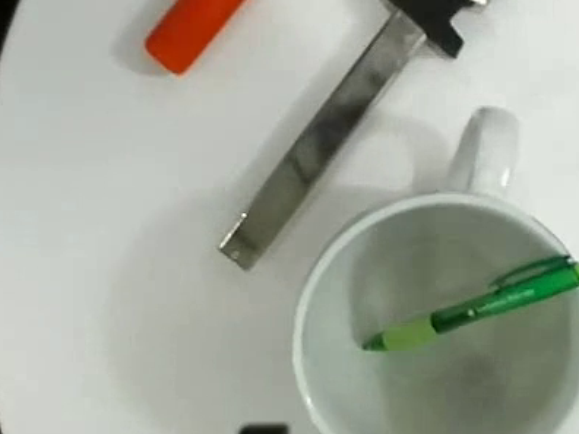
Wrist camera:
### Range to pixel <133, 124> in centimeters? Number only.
49.9

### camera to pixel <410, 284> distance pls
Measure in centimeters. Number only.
47.9

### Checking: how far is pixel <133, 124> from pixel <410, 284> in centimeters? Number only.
14.4

